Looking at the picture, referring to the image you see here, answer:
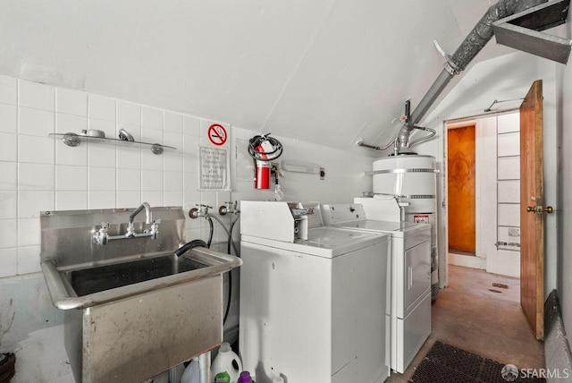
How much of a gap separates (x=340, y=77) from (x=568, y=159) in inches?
57.0

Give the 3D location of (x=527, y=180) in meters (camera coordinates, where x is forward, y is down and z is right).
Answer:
(2.21, -0.10, 2.11)

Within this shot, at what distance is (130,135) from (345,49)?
147 centimetres

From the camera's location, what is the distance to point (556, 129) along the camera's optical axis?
7.37 ft

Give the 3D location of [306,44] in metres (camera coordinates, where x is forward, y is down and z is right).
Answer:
(1.57, -0.92, 0.13)

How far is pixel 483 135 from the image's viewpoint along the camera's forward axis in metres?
3.88

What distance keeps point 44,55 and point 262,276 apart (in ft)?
4.90

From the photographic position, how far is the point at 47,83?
1142 millimetres

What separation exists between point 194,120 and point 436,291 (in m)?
2.96

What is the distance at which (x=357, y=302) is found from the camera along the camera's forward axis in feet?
4.61

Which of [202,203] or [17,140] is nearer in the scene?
[17,140]

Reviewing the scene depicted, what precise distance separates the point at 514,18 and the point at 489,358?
2.24 meters

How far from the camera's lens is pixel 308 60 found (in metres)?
1.67

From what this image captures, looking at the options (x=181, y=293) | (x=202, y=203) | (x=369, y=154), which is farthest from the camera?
(x=369, y=154)

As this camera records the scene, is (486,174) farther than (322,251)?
Yes

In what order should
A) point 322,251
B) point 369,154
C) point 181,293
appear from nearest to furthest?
point 181,293
point 322,251
point 369,154

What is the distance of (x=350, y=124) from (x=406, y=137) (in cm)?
80

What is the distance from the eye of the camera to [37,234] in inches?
44.0

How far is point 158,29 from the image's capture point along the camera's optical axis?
1.17 metres

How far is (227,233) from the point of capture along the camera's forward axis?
1756 mm

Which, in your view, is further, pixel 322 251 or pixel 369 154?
pixel 369 154

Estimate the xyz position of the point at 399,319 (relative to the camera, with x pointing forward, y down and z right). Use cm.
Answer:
(166, 84, 74)

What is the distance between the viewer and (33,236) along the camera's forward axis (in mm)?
1107
